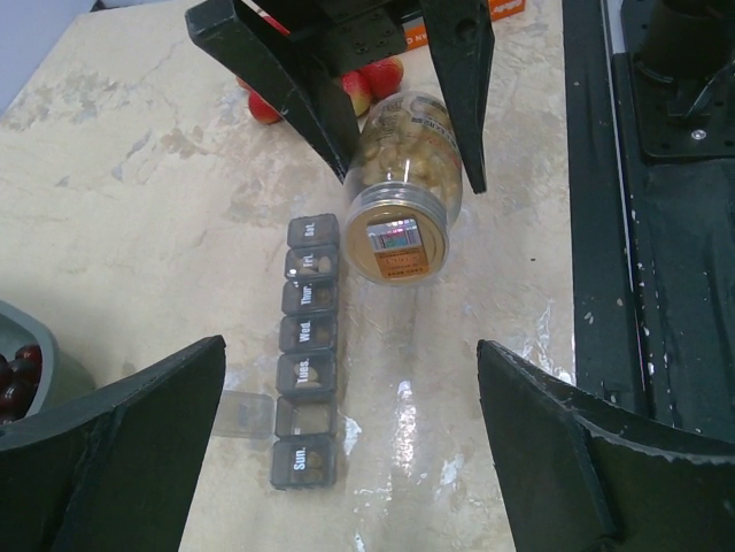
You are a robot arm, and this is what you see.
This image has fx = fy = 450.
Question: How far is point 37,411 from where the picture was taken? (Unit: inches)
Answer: 11.0 inches

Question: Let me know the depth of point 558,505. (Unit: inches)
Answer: 3.4 inches

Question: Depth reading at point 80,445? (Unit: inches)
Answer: 2.9 inches

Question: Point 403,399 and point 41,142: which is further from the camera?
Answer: point 41,142

